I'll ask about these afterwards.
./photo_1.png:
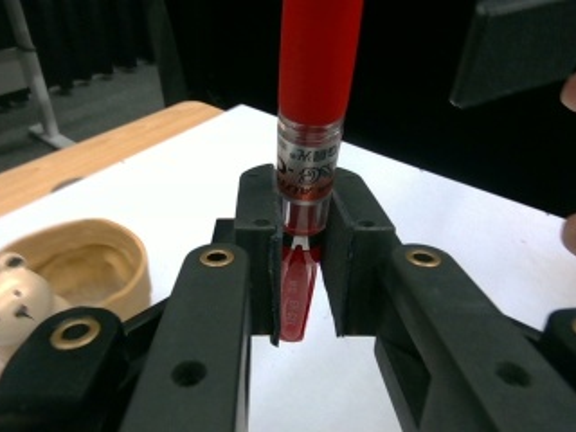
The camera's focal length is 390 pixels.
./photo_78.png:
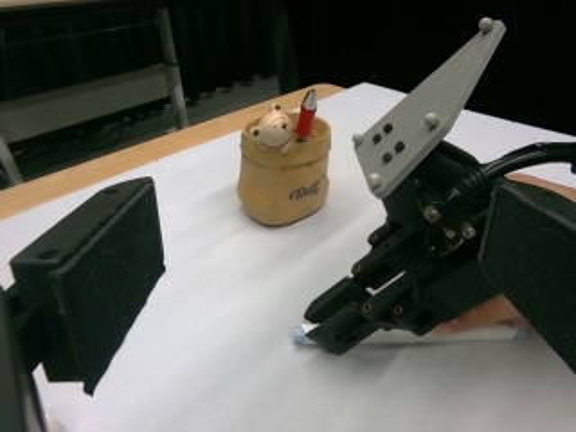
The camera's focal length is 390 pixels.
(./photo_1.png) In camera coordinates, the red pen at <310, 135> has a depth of 8.3 centimetres.
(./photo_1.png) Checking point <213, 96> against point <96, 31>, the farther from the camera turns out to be point <96, 31>.
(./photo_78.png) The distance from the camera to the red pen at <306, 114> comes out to 28.1 centimetres.
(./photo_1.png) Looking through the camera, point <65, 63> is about 202.9 centimetres away.
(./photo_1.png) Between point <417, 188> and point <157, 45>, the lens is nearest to point <417, 188>.
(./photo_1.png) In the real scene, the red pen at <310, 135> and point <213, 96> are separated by 140.3 centimetres, point to point.
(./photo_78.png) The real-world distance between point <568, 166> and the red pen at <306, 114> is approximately 33.2 centimetres.
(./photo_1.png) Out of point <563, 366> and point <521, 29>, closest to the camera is point <563, 366>.
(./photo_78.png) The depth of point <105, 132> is 214.2 centimetres.
